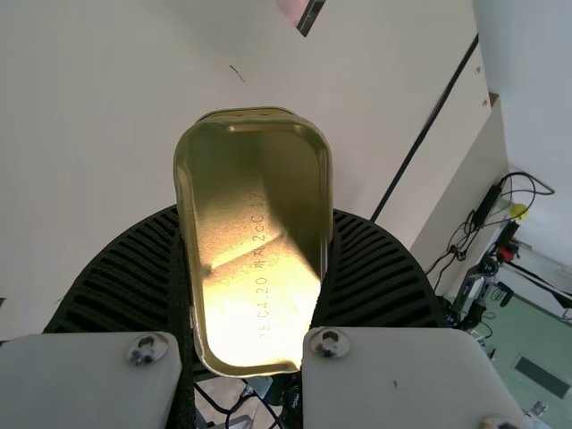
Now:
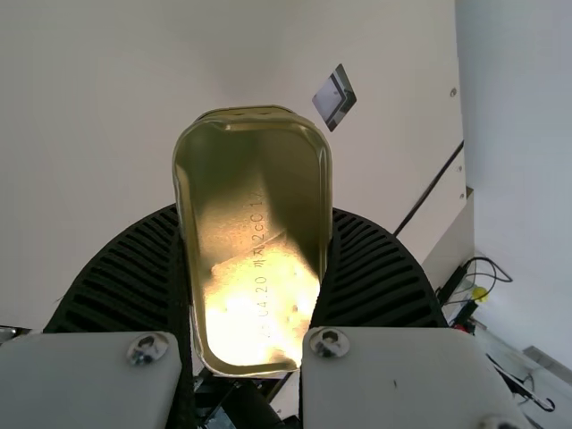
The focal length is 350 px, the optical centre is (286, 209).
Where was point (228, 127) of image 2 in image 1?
moved
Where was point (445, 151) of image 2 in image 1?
[456, 51]
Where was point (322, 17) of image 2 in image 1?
out of view
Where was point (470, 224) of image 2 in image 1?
[500, 137]
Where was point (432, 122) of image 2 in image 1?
[434, 15]
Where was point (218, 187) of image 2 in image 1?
moved
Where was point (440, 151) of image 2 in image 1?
[450, 51]
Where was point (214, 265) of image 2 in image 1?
moved
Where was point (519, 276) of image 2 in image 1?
[562, 185]
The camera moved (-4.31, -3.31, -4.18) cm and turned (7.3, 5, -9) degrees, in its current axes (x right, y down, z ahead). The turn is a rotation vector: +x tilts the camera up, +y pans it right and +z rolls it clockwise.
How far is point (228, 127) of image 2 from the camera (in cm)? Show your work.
Same point in image 1: it moved, so can't triangulate
Depth by eye ≈ 9.8 cm
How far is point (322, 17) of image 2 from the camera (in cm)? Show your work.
Same point in image 1: out of view, so can't triangulate
Depth by eye ≈ 32.6 cm
